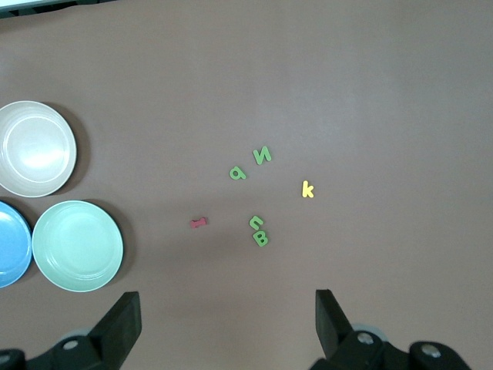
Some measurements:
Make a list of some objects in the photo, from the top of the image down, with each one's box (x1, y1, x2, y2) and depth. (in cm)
1. white plate: [0, 101, 76, 197], 62.7 cm
2. green letter: [253, 146, 271, 165], 60.7 cm
3. green letter: [230, 166, 246, 180], 61.4 cm
4. yellow letter: [302, 180, 314, 198], 60.6 cm
5. mint green plate: [32, 200, 123, 292], 64.3 cm
6. green letter: [250, 216, 264, 230], 62.1 cm
7. green letter: [253, 230, 269, 247], 62.2 cm

